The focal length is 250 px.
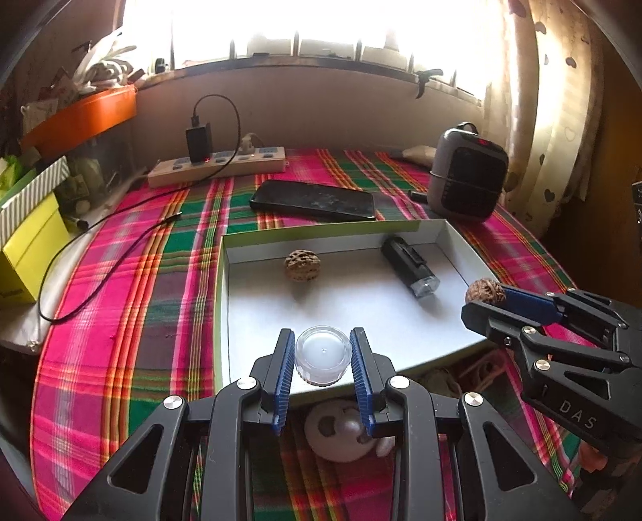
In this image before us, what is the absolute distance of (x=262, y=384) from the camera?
3.07 inches

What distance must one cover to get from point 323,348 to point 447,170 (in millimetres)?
294

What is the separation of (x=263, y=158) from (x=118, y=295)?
30.8 cm

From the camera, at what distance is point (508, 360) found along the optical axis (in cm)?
17.0

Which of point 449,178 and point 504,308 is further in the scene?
point 449,178

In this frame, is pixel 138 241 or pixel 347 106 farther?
pixel 347 106

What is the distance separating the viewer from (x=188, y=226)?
270mm

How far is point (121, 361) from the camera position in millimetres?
144

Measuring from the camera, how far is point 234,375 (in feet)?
0.499

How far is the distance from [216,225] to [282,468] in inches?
10.21

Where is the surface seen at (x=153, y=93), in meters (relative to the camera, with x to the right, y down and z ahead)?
(-0.366, -0.392, 0.338)

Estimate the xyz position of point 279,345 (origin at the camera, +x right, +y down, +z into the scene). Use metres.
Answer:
(-0.018, 0.031, 0.102)

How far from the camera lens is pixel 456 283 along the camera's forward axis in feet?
0.760

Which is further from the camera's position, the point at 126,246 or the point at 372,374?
the point at 126,246

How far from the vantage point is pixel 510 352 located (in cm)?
17.6

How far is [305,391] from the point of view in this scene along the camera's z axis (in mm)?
117

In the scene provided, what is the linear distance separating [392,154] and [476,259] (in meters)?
0.399

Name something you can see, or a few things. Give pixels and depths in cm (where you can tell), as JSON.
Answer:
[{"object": "walnut", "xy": [484, 289], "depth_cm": 12.9}, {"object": "clear jar", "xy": [323, 354]}, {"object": "box", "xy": [453, 237], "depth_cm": 24.4}]
